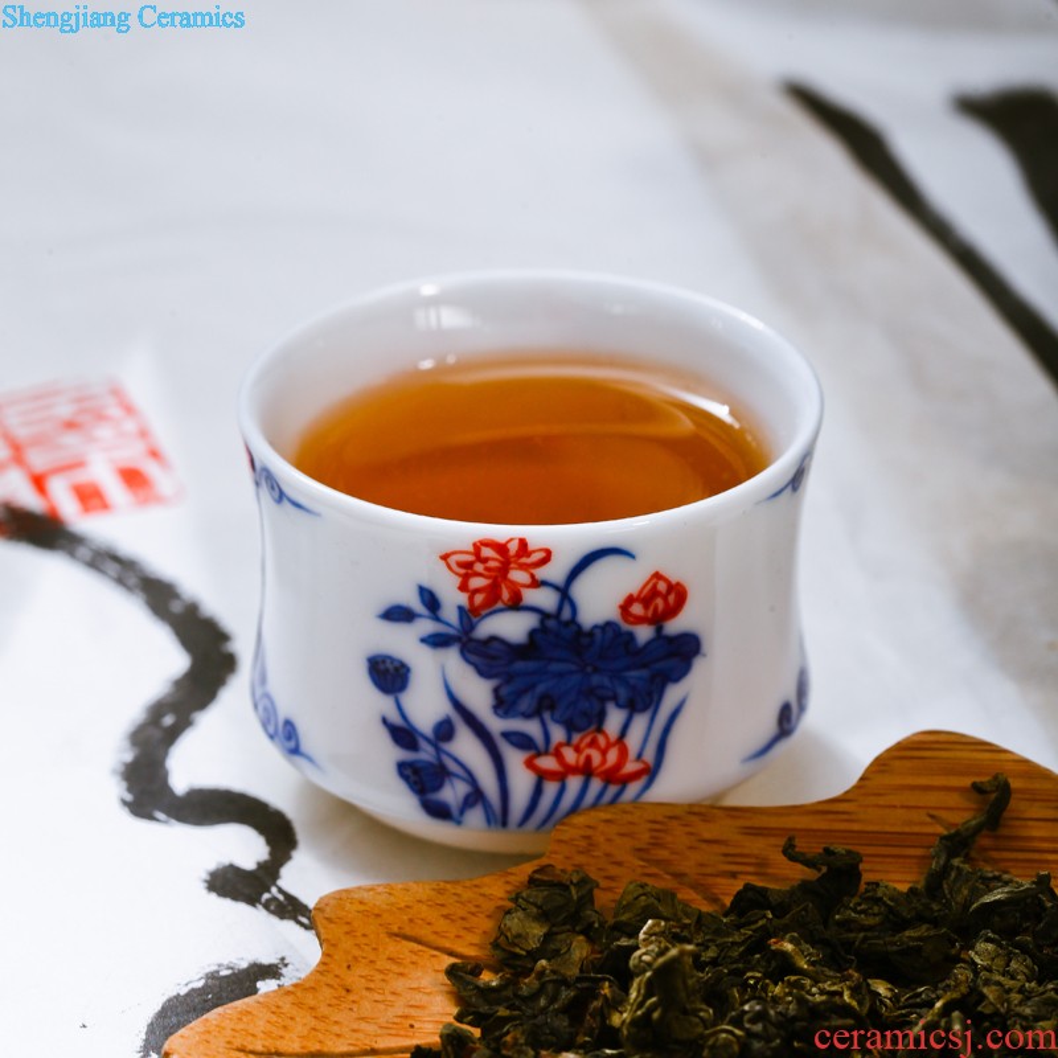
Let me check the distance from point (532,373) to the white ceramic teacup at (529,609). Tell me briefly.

Around 5.5 cm.

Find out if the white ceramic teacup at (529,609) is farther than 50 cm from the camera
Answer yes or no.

no

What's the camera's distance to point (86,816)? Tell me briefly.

28.7 cm, roughly.

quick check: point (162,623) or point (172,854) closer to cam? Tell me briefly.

That's point (172,854).

